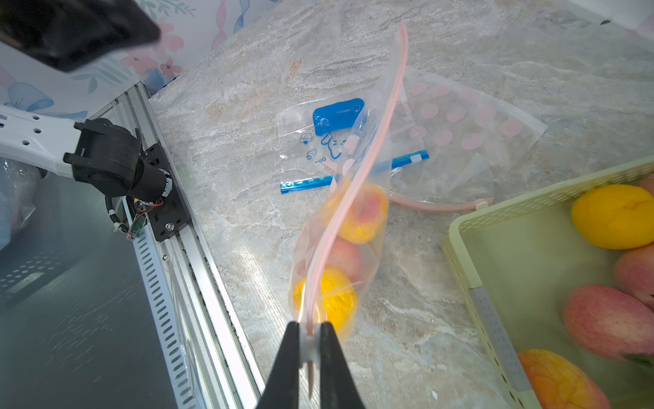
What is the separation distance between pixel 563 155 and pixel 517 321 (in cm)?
22.7

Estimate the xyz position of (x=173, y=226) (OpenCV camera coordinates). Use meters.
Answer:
(-0.251, 0.038, 0.417)

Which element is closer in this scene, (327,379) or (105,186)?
(327,379)

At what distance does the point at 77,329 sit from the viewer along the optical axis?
0.40 m

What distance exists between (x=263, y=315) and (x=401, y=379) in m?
0.20

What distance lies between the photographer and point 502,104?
35.0 centimetres

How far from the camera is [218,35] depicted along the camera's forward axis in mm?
597

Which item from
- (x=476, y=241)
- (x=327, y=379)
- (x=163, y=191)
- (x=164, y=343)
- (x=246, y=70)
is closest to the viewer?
(x=327, y=379)

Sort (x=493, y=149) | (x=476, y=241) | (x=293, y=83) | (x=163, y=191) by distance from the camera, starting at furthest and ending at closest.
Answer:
1. (x=293, y=83)
2. (x=163, y=191)
3. (x=493, y=149)
4. (x=476, y=241)

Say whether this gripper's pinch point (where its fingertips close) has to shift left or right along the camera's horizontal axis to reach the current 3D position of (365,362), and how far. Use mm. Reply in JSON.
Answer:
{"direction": "right", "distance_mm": 69}

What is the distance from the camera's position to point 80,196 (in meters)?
0.50

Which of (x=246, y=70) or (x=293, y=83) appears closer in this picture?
(x=293, y=83)

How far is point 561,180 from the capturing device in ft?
1.03

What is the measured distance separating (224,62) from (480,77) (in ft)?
1.70

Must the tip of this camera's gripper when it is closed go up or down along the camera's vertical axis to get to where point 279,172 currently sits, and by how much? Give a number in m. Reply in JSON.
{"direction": "up", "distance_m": 0.104}

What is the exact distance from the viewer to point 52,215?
0.50 meters

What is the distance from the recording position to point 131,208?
1.512 feet

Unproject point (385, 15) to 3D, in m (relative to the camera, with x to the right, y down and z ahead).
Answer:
(0.147, -0.356, 0.462)

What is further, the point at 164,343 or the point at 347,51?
the point at 347,51

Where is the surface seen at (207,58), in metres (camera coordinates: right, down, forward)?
(-0.250, -0.327, 0.550)

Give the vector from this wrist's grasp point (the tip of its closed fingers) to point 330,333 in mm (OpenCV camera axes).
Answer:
(6, -7, -11)

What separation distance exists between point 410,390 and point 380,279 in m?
0.12

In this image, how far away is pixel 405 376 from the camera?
28.7 cm

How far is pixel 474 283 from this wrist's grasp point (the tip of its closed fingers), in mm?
209

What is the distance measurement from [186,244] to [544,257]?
1.749 ft

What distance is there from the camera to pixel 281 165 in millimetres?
414

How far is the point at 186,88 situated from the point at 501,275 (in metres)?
0.68
